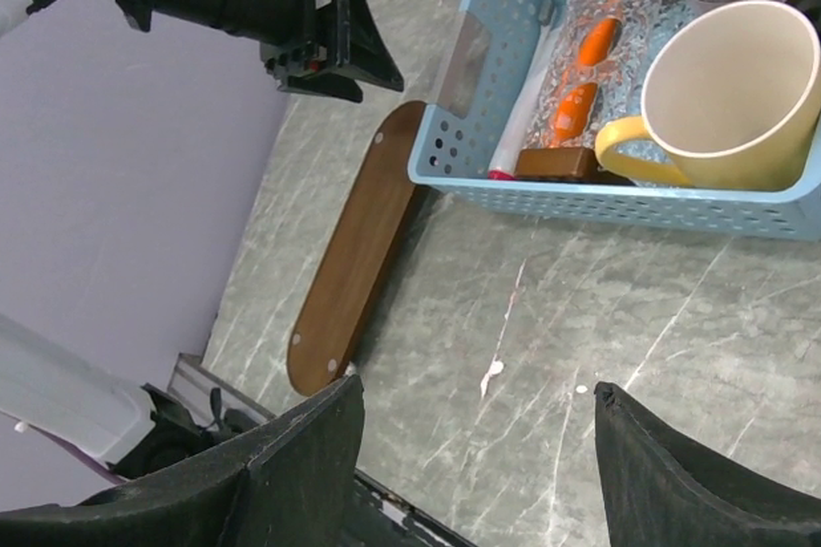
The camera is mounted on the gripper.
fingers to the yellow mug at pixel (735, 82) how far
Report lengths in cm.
~25.5 cm.
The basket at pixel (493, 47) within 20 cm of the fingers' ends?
No.
